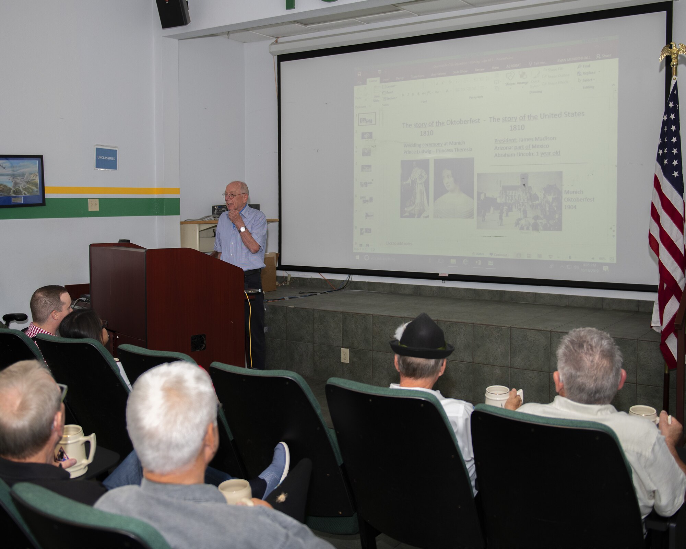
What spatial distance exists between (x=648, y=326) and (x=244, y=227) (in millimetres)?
3015

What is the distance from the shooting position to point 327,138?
6359mm

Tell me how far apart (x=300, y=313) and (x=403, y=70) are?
7.85ft

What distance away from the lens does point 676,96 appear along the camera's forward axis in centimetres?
422

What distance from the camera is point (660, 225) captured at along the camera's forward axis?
4148 millimetres

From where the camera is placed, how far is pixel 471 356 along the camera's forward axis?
184 inches

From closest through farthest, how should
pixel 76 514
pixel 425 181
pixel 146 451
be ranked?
pixel 76 514 < pixel 146 451 < pixel 425 181

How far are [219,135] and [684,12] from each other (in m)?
4.27

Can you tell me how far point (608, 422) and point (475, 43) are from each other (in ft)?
14.3

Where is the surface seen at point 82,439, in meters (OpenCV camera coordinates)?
(-0.79, 0.50, 1.95)

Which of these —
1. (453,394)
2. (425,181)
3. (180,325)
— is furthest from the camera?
(425,181)

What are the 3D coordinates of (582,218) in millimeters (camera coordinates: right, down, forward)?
(1910, -444, 5137)

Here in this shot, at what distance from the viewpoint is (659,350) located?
4.05m

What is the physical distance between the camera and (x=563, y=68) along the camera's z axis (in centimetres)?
511

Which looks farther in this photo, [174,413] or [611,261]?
[611,261]

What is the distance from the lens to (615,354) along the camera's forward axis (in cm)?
198

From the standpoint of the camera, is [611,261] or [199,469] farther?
[611,261]

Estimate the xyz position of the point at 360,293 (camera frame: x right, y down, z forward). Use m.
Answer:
(0.17, 0.18, 6.20)

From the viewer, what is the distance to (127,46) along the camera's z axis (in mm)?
5629

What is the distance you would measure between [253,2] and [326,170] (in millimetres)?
1801

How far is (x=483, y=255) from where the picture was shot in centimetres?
561

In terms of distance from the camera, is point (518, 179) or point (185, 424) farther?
point (518, 179)

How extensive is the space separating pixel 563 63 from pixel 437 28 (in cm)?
114
